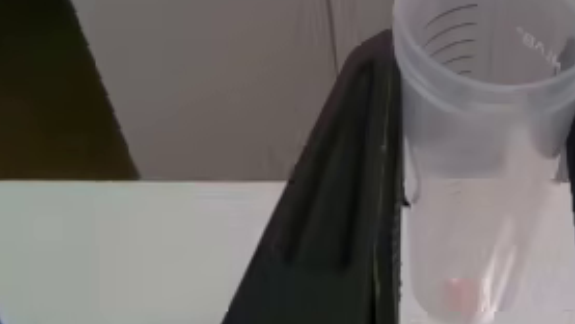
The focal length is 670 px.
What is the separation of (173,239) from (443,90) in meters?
0.378

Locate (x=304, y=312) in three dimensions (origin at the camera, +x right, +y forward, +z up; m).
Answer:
(0.002, 0.075, -0.016)

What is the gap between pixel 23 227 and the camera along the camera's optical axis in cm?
49.0

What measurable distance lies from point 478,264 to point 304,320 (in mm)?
74

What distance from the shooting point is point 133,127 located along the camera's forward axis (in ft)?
4.137

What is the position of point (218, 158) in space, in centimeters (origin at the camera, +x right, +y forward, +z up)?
(-12.5, 135.3, 0.9)

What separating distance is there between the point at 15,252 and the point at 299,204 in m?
0.424

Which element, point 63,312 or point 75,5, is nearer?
point 63,312

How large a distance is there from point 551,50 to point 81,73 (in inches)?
79.66

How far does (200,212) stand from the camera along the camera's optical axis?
1.547 ft

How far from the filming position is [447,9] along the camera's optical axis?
0.116 meters

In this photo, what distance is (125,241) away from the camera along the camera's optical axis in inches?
18.26

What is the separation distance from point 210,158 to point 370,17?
415 mm

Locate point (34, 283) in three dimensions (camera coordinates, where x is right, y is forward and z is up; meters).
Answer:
(-0.150, 0.454, -0.072)

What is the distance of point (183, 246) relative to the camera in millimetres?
453

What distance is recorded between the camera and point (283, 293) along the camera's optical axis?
3.07 inches

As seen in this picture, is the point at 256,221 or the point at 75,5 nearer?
the point at 256,221

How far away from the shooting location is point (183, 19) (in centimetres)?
114.1

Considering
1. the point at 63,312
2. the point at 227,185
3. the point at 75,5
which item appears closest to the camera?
the point at 63,312

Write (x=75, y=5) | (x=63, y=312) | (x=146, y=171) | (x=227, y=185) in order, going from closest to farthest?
(x=63, y=312) < (x=227, y=185) < (x=75, y=5) < (x=146, y=171)

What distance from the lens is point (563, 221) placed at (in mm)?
409

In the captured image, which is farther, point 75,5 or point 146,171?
point 146,171

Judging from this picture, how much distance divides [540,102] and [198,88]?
3.814ft
